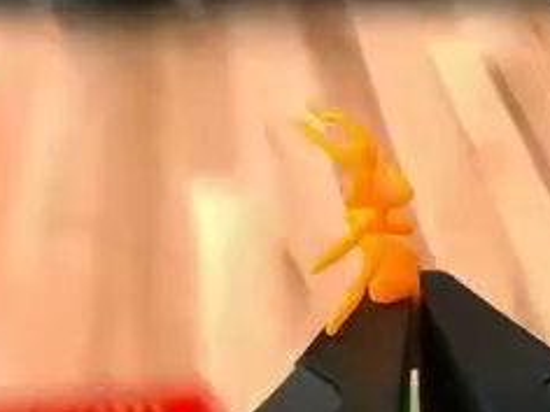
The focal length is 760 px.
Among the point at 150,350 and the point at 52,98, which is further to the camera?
the point at 52,98

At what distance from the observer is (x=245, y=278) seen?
42.1 centimetres

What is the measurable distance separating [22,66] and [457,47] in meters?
0.322

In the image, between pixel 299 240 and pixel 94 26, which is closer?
pixel 299 240

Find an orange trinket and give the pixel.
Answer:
(367, 215)

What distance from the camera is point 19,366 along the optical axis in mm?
382

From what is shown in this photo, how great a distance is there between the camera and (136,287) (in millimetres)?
415

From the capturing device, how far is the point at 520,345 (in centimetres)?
7.8

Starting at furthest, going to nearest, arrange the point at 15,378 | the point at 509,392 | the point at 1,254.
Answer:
1. the point at 1,254
2. the point at 15,378
3. the point at 509,392

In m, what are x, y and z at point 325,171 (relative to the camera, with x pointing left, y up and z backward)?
(-0.033, 0.022, -0.478)

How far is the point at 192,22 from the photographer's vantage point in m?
0.585

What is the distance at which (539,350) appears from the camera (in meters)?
0.077

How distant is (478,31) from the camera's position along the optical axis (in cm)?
59.2

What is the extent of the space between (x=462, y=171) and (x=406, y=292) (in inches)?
15.82

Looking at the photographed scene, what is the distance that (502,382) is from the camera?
7.0 centimetres

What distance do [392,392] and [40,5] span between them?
57.9 centimetres

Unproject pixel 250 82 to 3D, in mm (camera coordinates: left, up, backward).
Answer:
(16, 88, -538)

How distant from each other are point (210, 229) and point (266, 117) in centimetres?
10.5
